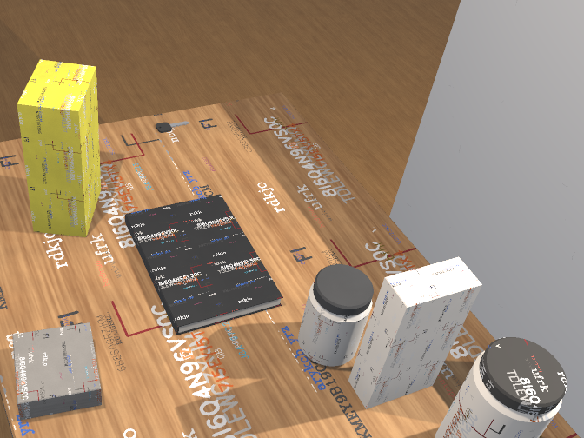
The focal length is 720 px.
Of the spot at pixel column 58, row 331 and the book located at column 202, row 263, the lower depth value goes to the spot at pixel column 58, row 331.
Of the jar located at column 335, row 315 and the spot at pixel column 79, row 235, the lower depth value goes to the jar located at column 335, row 315.
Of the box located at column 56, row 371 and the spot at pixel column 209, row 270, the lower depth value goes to the box located at column 56, row 371.
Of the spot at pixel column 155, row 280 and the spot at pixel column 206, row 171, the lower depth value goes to the spot at pixel column 155, row 280.
